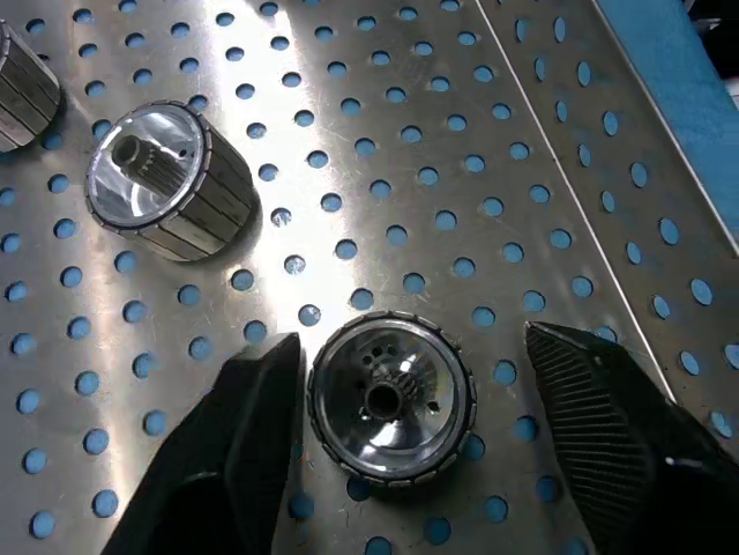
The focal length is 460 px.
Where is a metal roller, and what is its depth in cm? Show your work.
Pixel: (170, 187)
Edge pixels: (111, 129), (224, 243)
Size in pixels = √((224 - 111)² + (243 - 129)²) = 161 px
Real size ≈ 4.0 cm
Depth = focal length × real size / size in pixels = 460 × 4.0 / 161 = 11.4 cm
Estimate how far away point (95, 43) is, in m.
0.144
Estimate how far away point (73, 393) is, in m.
0.111
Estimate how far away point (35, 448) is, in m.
0.107
